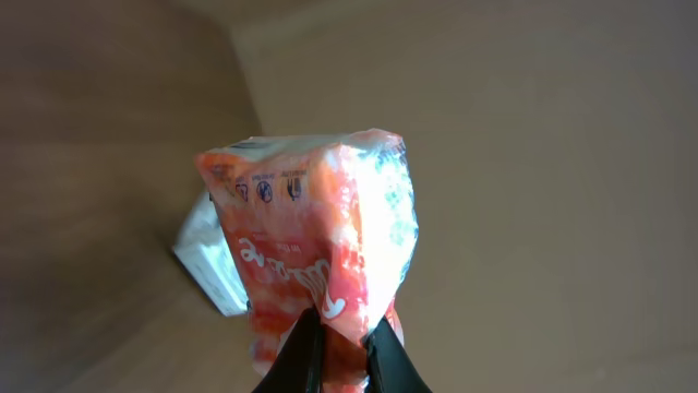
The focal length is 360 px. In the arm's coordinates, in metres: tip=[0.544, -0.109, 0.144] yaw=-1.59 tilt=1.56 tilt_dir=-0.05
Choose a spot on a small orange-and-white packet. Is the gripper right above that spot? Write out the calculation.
Small orange-and-white packet: at (317, 240)
Spot straight below the gripper: left of the image
Gap right in the image ≈ -0.030 m (as if seen from straight overhead; perspective puts the point's pixel right of the landing spot)
Gap up in the image ≈ -0.005 m
Image right, in the arm's axes = (cos(yaw), sin(yaw)) = (cos(-1.59), sin(-1.59)) = (-0.019, -1.000)
Image up, in the arm's axes = (-sin(yaw), cos(yaw)) = (1.000, -0.019)
Move = gap right * image right + gap up * image up = -0.030 * (-0.019, -1.000) + (-0.005) * (1.000, -0.019) = (-0.004, 0.030) m
New position = tip + move = (0.544, -0.109) + (-0.004, 0.030) = (0.540, -0.079) m
Length of the move = sqrt((-0.004)^2 + 0.030^2) = 0.030 m
Lined up (within 0.02 m)? 0.030 >= 0.02, so no
